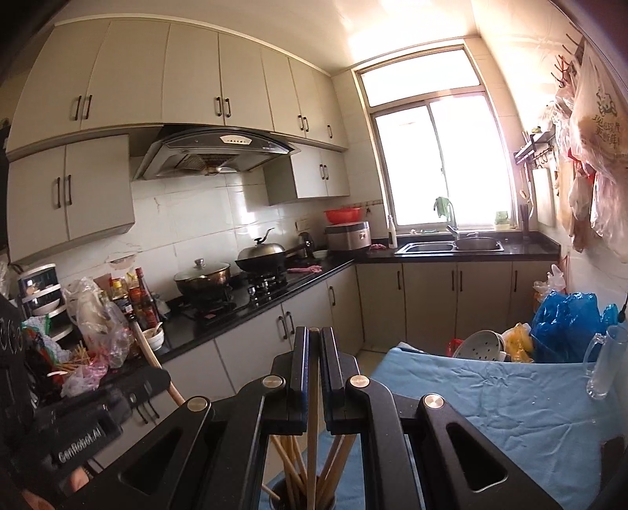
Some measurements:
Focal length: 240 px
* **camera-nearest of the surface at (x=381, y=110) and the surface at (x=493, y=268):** The surface at (x=493, y=268).
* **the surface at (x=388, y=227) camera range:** 192 centimeters.
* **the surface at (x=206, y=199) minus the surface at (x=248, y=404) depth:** 133 centimeters.
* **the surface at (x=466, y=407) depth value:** 36 centimeters.
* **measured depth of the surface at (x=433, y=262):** 136 centimeters.
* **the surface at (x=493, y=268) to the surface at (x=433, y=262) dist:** 40 centimeters.
